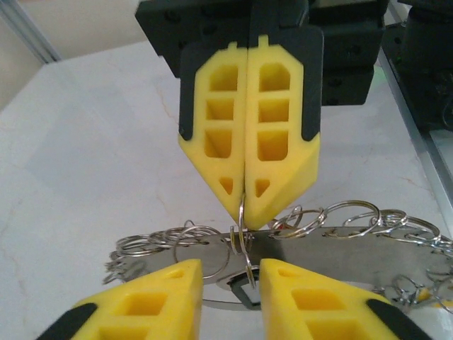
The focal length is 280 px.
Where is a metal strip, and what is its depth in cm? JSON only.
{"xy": [15, 15], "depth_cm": 63.8}
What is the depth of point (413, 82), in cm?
30.3
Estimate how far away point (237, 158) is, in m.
0.100
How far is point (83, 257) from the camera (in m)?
0.288
